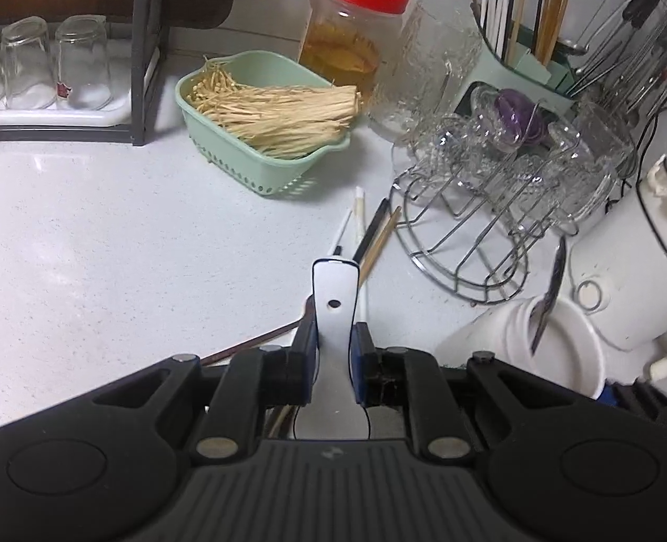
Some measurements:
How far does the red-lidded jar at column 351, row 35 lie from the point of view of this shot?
Around 317 millimetres.

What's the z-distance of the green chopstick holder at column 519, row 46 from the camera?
Around 368 millimetres.

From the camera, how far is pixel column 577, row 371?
Around 194 millimetres.

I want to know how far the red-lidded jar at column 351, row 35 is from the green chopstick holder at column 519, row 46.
Around 213 millimetres.

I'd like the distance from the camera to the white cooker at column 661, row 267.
Around 287 millimetres.

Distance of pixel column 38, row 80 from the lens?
Around 262 millimetres.

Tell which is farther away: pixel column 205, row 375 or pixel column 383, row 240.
Pixel column 383, row 240.

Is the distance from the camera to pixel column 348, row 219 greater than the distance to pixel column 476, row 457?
Yes.

